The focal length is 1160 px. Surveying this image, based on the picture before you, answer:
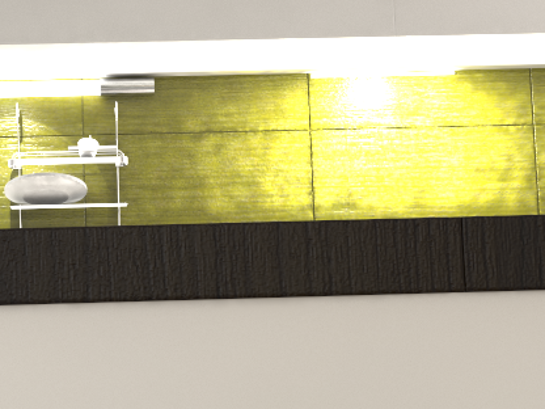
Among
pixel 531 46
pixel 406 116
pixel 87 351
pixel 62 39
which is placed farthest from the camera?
pixel 406 116

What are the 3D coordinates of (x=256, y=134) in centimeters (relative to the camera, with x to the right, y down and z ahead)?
(-4, -16, 269)

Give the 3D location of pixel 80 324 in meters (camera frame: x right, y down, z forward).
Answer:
(-0.13, 0.08, 0.80)

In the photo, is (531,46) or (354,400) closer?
(354,400)

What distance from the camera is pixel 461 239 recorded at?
84 centimetres

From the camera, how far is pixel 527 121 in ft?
9.16

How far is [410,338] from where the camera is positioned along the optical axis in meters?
0.84

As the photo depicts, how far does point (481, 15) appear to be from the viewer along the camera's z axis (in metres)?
2.45

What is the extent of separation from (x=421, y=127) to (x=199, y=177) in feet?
1.73

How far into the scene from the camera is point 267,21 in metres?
2.38

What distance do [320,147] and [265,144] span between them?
0.13 meters

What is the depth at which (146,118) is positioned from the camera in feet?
8.70

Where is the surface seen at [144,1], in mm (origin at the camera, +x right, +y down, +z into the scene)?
(-258, -410, 2341)

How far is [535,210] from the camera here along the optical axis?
2772mm

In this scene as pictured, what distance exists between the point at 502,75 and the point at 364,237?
2041 mm

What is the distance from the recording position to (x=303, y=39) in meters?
2.40

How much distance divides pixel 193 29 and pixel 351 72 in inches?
20.4

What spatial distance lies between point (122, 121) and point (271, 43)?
432mm

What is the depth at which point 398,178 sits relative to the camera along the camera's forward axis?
8.96 ft

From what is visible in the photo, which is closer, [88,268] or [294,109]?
[88,268]

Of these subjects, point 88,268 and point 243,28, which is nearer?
point 88,268

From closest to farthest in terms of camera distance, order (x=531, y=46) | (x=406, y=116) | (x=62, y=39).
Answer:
(x=62, y=39) < (x=531, y=46) < (x=406, y=116)

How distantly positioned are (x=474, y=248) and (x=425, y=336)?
0.23ft
